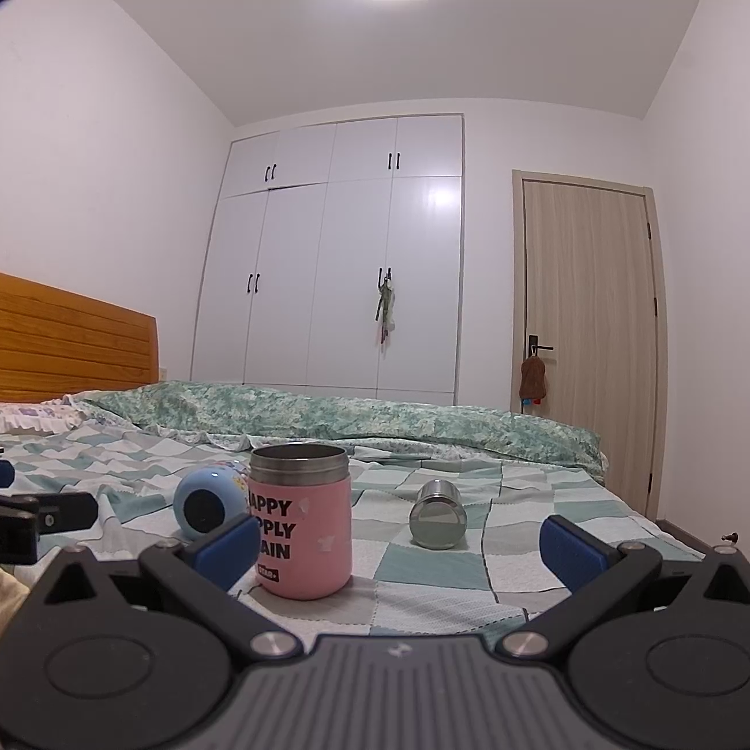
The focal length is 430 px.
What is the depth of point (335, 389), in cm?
239.1
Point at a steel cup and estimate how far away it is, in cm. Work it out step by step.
Position in the image: (437, 514)
Edge pixels: (409, 514), (467, 514)
Apparent size = 467 − 409 = 58 px
True size ≈ 6.2 cm
Distance from the camera = focal length × true size ÷ apparent size = 430 × 6.2 ÷ 58 = 46.0 cm
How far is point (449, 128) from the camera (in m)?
2.291
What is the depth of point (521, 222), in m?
2.223
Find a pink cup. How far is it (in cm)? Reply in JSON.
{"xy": [302, 522], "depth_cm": 28.7}
